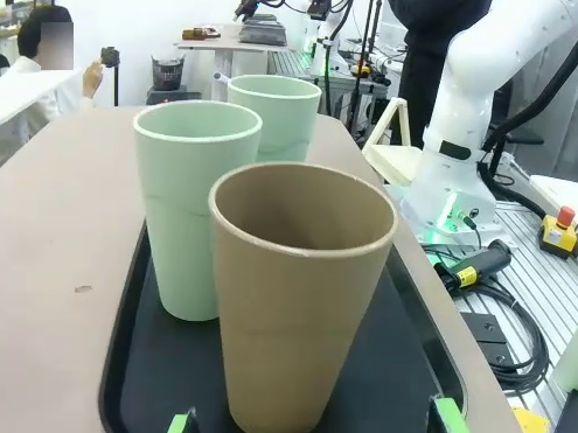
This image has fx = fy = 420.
width of the tan cup:
7.3 centimeters.
the tan cup or the mint cups farther away:
The mint cups.
